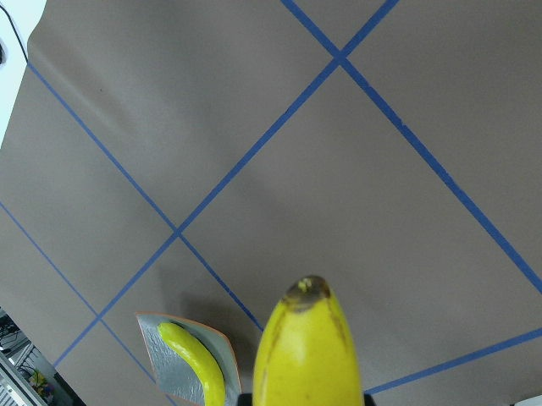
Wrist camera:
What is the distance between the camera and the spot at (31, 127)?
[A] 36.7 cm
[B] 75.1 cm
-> B
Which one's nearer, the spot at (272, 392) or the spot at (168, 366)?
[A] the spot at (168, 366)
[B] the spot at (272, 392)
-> B
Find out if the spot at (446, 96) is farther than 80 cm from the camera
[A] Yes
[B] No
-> B
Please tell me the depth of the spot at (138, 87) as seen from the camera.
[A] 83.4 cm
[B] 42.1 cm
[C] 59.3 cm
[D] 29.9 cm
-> C
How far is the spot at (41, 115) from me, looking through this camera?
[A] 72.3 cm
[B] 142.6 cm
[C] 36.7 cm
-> A
